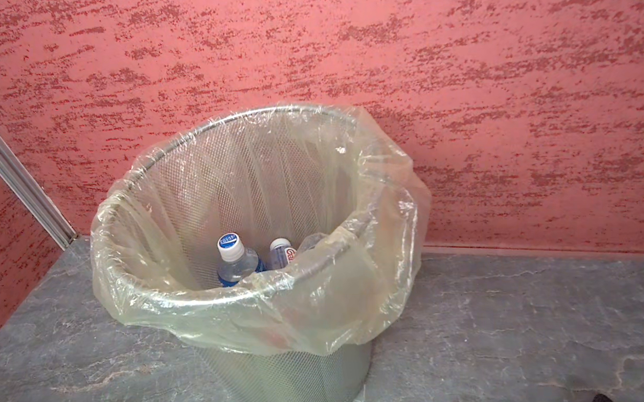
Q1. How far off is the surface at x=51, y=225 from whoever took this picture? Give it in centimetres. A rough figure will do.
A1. approx. 75 centimetres

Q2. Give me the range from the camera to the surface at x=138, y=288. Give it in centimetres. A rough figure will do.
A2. approx. 23 centimetres

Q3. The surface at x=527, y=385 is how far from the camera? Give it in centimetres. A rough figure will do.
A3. approx. 43 centimetres

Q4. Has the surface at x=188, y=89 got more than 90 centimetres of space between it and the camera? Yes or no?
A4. no

